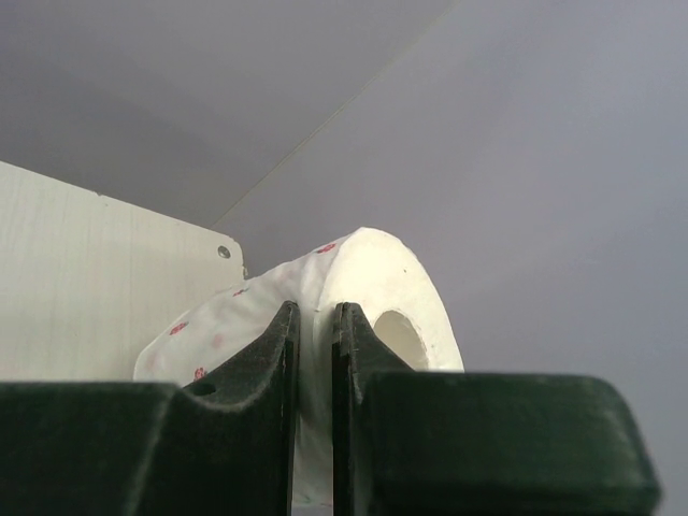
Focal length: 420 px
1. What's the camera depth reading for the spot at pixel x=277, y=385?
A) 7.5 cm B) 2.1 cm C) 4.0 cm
A
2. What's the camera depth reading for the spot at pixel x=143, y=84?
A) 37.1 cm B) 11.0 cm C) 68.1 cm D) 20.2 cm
A
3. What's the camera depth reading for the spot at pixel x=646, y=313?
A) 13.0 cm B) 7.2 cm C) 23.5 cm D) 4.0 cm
C
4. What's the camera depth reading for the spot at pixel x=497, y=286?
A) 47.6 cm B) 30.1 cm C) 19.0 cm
B
